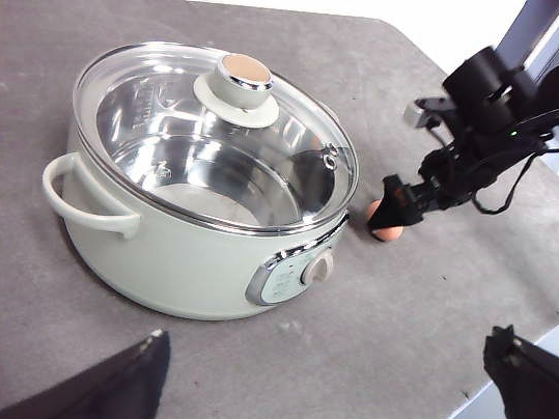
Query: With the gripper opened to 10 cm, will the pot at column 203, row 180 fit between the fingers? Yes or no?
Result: No.
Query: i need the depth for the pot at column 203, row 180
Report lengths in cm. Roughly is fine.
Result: 52 cm.
